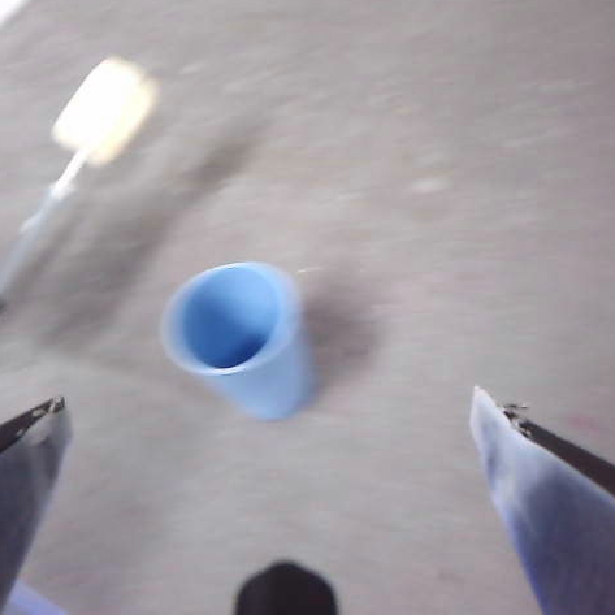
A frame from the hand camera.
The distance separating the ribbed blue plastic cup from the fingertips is 29 cm.
